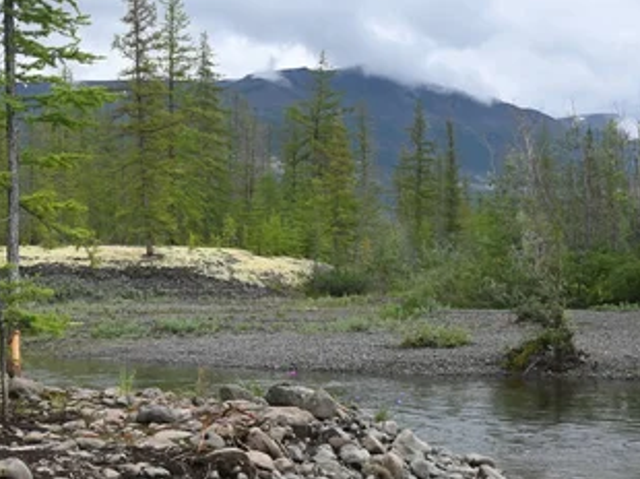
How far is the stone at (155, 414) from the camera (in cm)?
766.0
